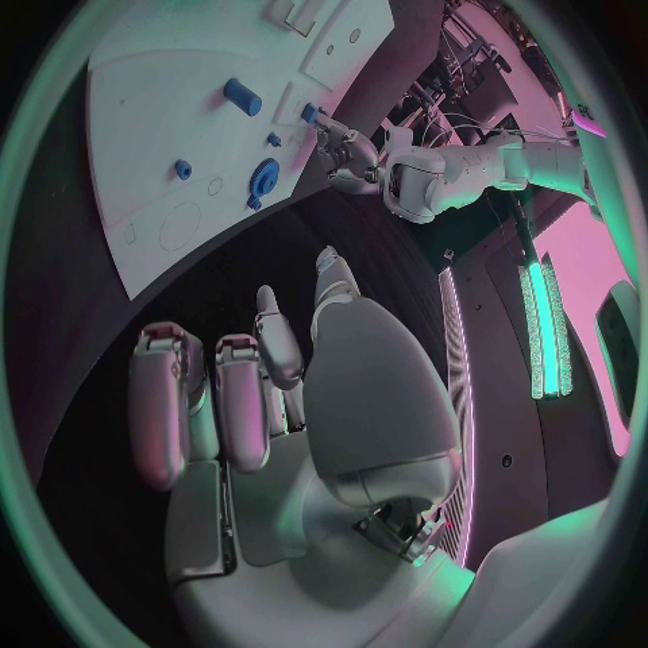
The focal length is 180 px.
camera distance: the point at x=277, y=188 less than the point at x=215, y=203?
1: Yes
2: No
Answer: 2
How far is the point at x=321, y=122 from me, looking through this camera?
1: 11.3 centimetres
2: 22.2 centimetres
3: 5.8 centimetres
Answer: 2
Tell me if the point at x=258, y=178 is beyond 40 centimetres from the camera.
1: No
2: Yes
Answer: 1
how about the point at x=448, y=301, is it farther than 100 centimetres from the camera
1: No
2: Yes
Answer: 2
